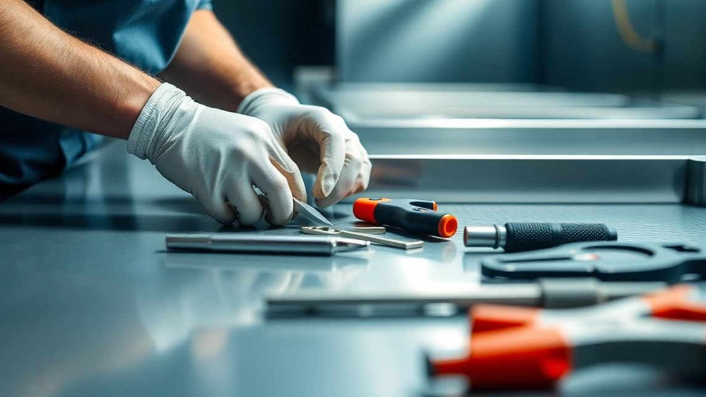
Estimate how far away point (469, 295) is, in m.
0.548
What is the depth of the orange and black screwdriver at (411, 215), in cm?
84.5
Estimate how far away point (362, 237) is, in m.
0.809
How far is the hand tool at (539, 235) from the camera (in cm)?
73.7
